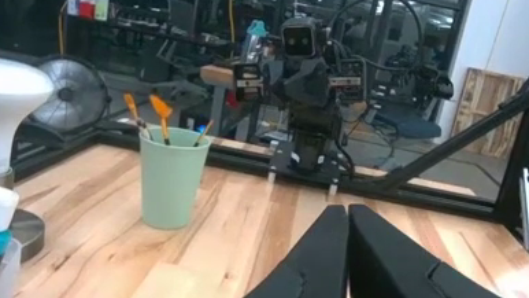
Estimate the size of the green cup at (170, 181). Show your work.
True size: about 12.4 cm
Endpoints: (166, 229), (176, 128)
Size in the image = sqrt((176 - 166)^2 + (229 - 128)^2) = 101 px
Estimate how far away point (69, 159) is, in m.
0.669
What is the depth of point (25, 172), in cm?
58.3
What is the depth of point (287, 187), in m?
0.735
